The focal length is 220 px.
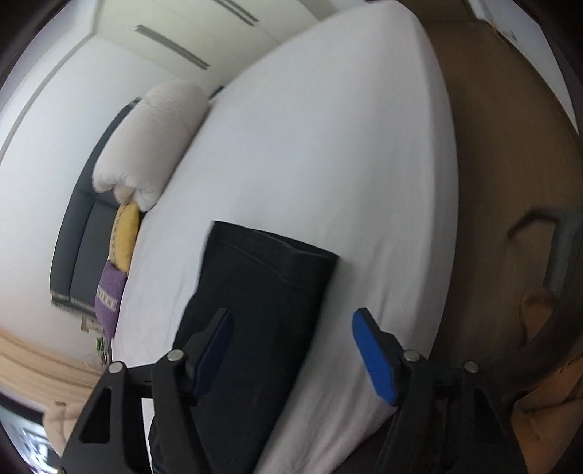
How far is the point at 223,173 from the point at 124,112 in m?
2.07

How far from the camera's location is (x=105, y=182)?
0.74 metres

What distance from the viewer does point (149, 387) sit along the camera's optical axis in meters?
0.06

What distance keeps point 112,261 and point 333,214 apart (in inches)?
58.28

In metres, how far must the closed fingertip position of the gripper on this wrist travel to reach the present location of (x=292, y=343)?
0.04

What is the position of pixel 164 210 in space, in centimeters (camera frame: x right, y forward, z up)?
(-44.7, 69.2, 14.4)

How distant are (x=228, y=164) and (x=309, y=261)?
33.9 cm

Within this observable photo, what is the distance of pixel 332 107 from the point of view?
0.835ft

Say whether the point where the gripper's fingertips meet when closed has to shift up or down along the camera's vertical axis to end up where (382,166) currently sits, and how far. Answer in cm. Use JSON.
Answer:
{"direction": "up", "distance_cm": 11.3}

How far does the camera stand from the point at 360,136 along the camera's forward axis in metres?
0.21

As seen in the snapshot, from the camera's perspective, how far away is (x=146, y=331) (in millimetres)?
492

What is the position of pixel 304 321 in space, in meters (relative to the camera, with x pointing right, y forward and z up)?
(0.009, 0.161, -0.051)

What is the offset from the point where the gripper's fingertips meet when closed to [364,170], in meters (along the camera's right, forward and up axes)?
(0.066, 0.064, 0.112)

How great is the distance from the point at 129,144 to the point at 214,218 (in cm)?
72.8

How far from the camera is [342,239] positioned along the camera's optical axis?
0.608 ft

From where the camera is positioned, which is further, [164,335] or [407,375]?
[164,335]

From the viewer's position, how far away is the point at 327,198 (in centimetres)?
21.1

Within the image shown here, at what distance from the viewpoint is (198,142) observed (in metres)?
0.72

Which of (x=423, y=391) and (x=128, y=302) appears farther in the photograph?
(x=128, y=302)

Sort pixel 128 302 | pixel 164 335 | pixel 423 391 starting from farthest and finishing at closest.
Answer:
1. pixel 128 302
2. pixel 164 335
3. pixel 423 391

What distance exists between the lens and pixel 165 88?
2.395ft

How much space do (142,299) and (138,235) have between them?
1.904 feet

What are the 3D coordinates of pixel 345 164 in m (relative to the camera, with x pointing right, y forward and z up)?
(0.053, 0.210, 0.088)

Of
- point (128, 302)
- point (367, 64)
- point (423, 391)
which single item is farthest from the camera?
point (128, 302)

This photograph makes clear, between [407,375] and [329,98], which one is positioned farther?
[329,98]

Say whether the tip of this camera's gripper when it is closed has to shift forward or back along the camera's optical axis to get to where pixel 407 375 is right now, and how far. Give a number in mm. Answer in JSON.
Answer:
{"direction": "back", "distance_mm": 60}

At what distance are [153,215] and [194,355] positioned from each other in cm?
98.1
